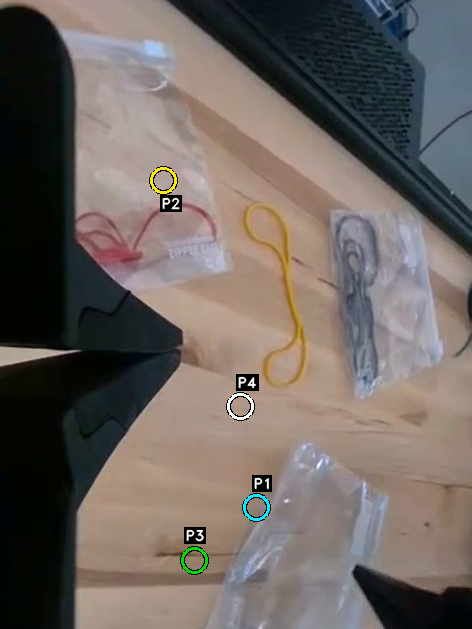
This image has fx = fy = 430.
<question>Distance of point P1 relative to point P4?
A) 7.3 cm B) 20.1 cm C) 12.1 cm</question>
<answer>A)</answer>
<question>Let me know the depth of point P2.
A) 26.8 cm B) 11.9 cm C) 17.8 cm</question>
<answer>A)</answer>
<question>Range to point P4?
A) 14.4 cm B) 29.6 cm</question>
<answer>B)</answer>
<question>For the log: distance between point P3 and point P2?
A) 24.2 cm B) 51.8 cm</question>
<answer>A)</answer>
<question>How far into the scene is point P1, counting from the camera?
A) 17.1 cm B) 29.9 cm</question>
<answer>B)</answer>
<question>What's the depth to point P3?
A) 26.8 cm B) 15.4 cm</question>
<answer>A)</answer>
